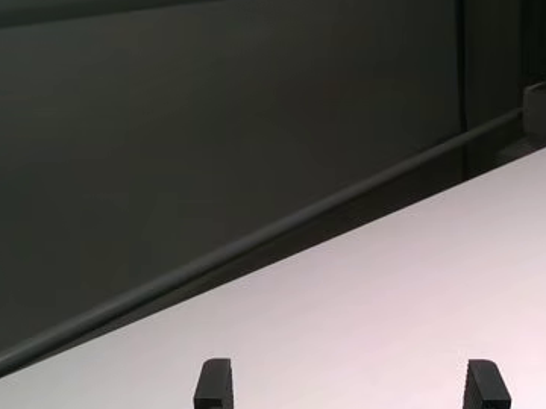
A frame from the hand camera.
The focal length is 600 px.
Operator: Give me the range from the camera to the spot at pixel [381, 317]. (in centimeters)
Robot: 39.2 centimeters
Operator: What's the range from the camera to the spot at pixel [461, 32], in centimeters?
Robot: 143.0 centimeters
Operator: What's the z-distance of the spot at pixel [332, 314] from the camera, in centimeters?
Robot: 40.4 centimeters
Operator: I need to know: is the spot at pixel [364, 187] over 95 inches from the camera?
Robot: no
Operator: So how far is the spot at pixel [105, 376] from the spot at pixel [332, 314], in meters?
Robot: 0.151 meters
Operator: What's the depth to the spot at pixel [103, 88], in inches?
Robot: 34.0 inches
